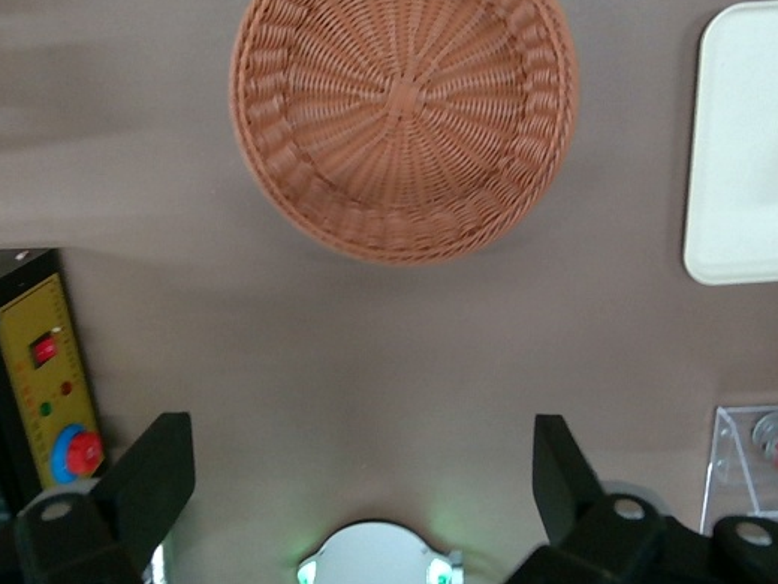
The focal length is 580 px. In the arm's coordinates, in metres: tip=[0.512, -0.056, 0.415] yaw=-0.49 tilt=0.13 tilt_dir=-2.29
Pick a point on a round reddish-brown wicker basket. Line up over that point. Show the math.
Round reddish-brown wicker basket: at (404, 60)
Spot straight below the gripper: (407, 170)
Gap right in the picture ≈ 0.000 m
Gap up in the picture ≈ 0.100 m
Picture right, in the arm's axes = (cos(yaw), sin(yaw)) = (cos(-0.49), sin(-0.49)) = (0.882, -0.471)
Picture up, in the arm's axes = (-sin(yaw), cos(yaw)) = (0.471, 0.882)
Move = gap right × picture right + gap up × picture up = 0.000 × (0.882, -0.471) + 0.100 × (0.471, 0.882) = (0.047, 0.088) m
New position = tip + move = (0.512, -0.056) + (0.047, 0.088) = (0.559, 0.032) m
Distance to move = √(0.047² + 0.088²) = 0.100 m
Already lined up (within 0.02 m)? 0.100 ≥ 0.02, so no
